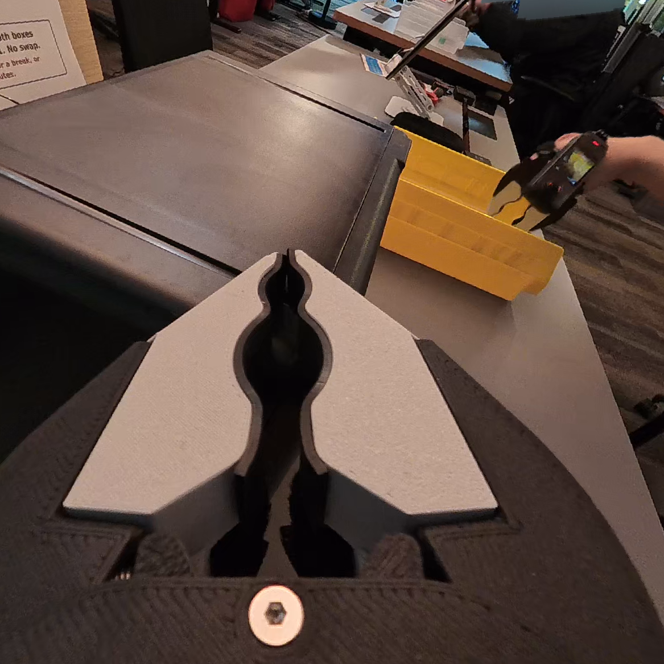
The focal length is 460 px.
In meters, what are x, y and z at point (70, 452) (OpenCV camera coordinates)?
(-0.042, 0.019, 0.071)

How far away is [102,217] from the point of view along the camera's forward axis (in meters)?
0.140

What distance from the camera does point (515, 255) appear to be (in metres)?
0.604

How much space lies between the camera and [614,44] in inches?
63.52

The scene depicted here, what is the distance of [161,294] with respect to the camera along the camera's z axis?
0.129m

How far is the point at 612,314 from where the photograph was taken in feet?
7.968

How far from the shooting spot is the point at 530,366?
56.8cm

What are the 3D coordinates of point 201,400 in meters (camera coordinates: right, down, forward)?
(-0.024, 0.012, 0.082)

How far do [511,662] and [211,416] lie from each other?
0.168 feet

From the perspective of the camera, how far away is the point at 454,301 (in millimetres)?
609

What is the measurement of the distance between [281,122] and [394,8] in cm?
245.1

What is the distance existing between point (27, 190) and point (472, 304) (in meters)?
0.560

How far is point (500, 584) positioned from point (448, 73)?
212.7 centimetres

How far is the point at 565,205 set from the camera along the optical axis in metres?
0.600

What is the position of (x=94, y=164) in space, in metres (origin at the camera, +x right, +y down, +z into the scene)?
(-0.089, -0.063, 0.159)

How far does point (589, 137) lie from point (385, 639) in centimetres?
66.8

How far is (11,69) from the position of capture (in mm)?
255

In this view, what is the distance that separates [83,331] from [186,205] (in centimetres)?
5.7
